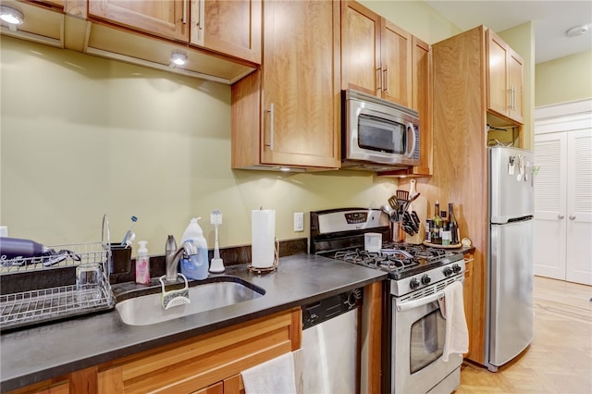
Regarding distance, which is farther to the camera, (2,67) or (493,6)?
(493,6)

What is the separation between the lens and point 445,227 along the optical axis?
235 cm

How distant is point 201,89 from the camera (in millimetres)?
1595

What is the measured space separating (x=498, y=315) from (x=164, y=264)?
223 centimetres

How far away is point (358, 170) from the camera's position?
2.36m

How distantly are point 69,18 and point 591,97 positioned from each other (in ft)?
17.5

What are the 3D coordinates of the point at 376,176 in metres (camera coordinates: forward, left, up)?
(2.50, -0.64, 0.17)

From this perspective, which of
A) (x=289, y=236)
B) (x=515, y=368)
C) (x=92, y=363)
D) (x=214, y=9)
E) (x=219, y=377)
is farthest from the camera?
(x=515, y=368)

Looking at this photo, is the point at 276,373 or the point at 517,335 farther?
the point at 517,335

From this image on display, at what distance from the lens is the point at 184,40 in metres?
1.22

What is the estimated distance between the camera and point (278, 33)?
4.92 ft

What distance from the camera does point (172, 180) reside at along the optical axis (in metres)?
1.51

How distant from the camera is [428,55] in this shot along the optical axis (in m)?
2.41

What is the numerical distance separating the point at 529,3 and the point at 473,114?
1.54 meters

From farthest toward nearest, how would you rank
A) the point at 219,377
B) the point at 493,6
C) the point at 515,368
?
the point at 493,6 → the point at 515,368 → the point at 219,377

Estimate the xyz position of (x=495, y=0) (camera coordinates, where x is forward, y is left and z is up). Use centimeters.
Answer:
(279, -178, 176)

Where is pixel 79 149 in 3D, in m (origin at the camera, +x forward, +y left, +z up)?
(1.28, 0.89, 0.20)

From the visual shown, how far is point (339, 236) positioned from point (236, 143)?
942 mm

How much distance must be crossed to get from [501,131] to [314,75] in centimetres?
227

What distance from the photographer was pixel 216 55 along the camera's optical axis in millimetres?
1334

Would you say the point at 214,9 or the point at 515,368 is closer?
the point at 214,9

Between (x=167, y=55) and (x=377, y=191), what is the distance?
1.77 m

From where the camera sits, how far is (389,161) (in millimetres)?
1962
